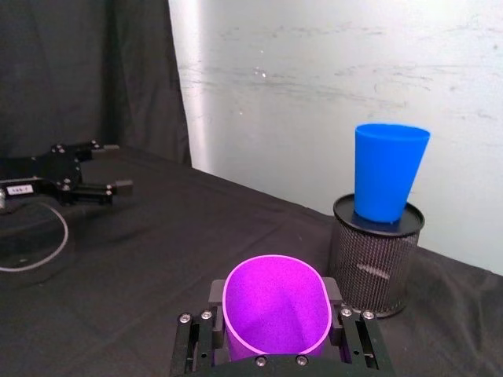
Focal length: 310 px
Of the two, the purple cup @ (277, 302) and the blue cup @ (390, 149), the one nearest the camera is the purple cup.
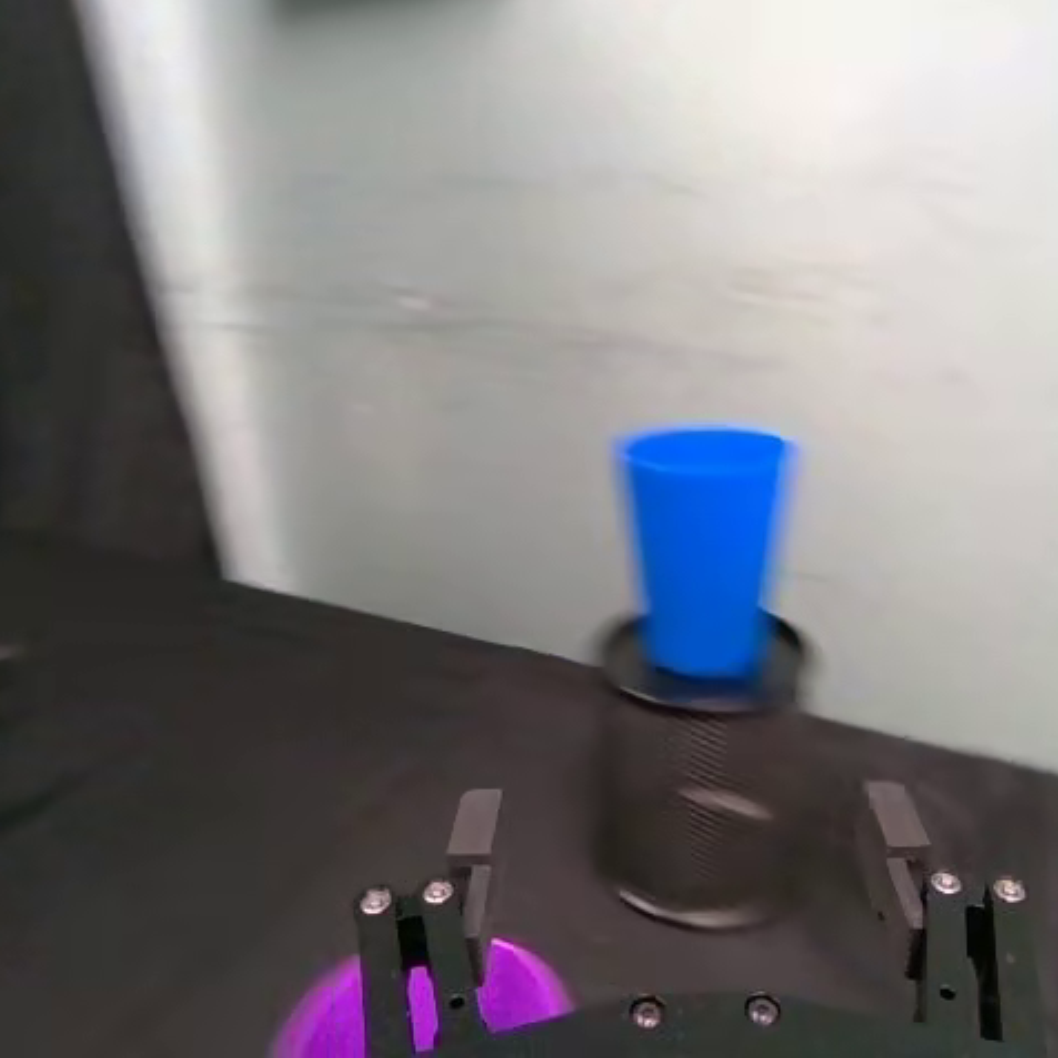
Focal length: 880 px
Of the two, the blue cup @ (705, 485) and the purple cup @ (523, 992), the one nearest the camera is the purple cup.
